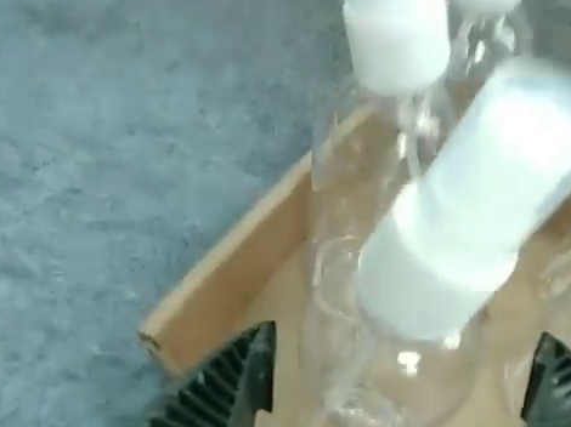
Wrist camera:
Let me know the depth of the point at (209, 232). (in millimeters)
234
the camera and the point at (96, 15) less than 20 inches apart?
yes
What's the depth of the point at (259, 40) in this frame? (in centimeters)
30.1
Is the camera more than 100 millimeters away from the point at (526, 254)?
yes
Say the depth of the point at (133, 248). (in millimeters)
230
